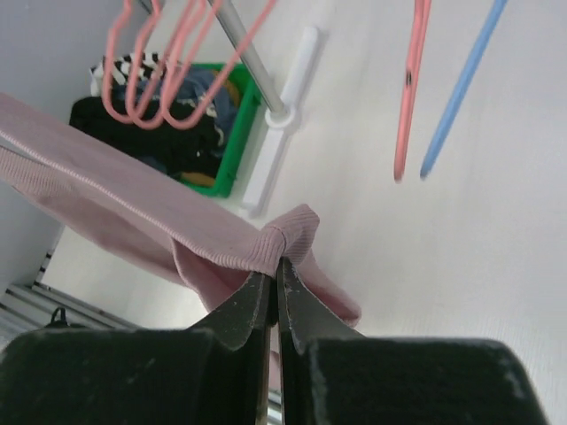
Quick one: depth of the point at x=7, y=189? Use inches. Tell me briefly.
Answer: In this image, the depth of the point at x=7, y=189 is roughly 26.3 inches.
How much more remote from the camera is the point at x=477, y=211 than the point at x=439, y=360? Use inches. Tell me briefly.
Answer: Measured from the camera, the point at x=477, y=211 sits behind the point at x=439, y=360 by 17.2 inches.
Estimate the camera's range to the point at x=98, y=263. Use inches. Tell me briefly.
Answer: Along the camera's viewing axis, the point at x=98, y=263 is 25.7 inches out.
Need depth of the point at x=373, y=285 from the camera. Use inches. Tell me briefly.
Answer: Along the camera's viewing axis, the point at x=373, y=285 is 19.1 inches out.
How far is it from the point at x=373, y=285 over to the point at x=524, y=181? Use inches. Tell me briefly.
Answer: The Euclidean distance from the point at x=373, y=285 to the point at x=524, y=181 measures 9.7 inches.
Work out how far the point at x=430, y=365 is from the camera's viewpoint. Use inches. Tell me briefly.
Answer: Measured from the camera, the point at x=430, y=365 is 1.2 inches away.
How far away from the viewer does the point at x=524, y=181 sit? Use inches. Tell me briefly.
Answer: From the lens, the point at x=524, y=181 is about 18.2 inches away.
